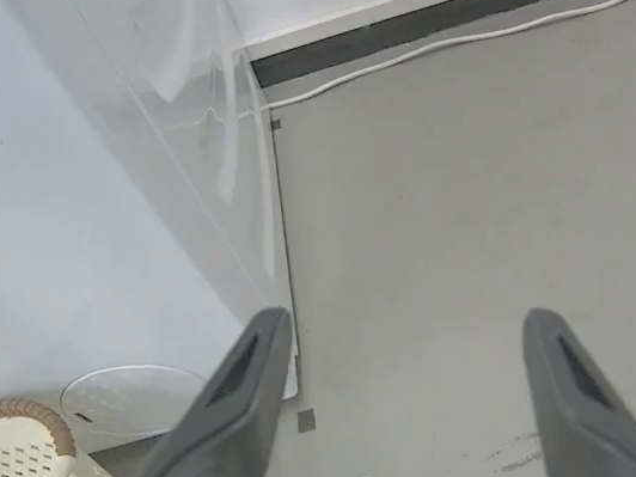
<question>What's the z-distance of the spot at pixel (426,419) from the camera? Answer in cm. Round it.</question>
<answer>That's 49 centimetres.</answer>
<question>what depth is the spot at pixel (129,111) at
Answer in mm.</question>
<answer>The spot at pixel (129,111) sits about 338 millimetres away.</answer>
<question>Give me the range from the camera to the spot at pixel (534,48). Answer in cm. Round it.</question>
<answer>The camera is 78 centimetres from the spot at pixel (534,48).</answer>
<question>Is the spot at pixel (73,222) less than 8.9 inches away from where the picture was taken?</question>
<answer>No</answer>
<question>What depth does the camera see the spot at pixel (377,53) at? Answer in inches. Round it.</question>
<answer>Close to 34 inches.</answer>
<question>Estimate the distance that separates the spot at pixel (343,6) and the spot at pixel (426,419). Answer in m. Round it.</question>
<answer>About 0.59 metres, straight-line.</answer>
